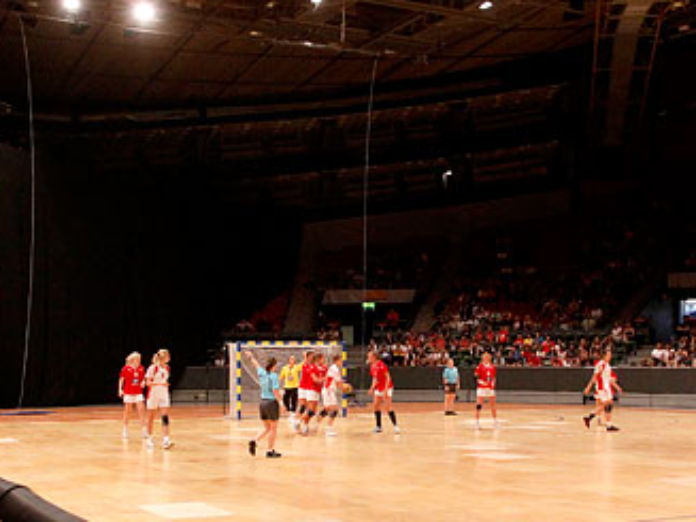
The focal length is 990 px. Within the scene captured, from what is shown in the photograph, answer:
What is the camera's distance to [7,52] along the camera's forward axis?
113ft

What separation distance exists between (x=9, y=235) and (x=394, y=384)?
50.1ft

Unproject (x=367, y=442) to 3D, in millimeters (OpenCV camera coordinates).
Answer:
(393, 3698, 19911)

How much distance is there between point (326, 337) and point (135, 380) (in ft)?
72.7

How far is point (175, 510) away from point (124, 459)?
20.0 ft

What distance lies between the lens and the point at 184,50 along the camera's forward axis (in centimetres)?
3463

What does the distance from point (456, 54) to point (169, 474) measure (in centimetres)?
2692

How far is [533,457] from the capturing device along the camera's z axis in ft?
54.0

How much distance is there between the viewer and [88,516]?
955 cm

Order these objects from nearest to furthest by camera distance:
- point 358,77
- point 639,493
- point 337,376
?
1. point 639,493
2. point 337,376
3. point 358,77

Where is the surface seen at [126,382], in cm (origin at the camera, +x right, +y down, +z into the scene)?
(-443, 245, 1986)

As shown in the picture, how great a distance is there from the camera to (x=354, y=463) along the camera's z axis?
1545 centimetres

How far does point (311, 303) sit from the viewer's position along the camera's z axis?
45.9 meters

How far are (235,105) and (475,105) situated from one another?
10.5m

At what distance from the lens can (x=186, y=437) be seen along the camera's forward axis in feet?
69.9

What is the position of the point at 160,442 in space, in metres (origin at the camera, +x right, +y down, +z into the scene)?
(-3.73, 3.62, 19.61)

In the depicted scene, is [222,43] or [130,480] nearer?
[130,480]

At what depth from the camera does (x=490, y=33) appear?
34.9 metres

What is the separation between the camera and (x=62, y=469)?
555 inches

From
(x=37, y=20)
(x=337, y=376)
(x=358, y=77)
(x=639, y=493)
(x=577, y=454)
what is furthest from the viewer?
(x=358, y=77)

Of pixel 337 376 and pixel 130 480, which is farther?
pixel 337 376

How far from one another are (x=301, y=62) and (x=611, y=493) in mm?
27724

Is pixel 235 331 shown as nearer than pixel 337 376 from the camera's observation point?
No
